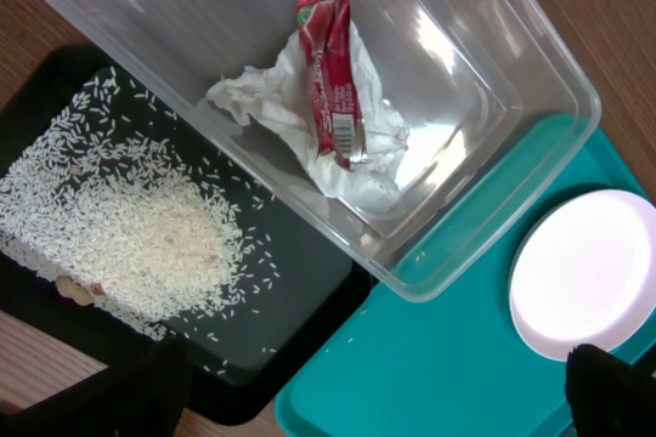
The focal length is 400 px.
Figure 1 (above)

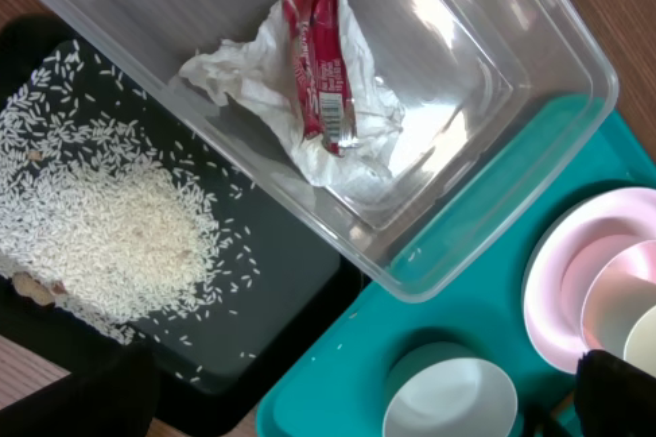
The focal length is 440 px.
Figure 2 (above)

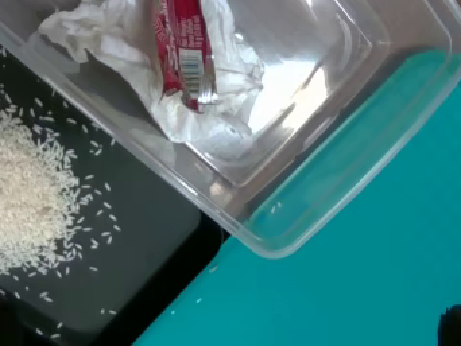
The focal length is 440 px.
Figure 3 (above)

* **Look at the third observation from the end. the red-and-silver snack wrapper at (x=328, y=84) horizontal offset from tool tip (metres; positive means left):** +0.036
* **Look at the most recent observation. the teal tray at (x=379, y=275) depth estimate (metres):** 0.414
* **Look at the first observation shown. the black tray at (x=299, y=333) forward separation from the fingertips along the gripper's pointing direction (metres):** 0.209
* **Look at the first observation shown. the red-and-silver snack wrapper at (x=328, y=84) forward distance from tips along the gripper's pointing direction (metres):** 0.211
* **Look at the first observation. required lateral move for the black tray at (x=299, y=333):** left
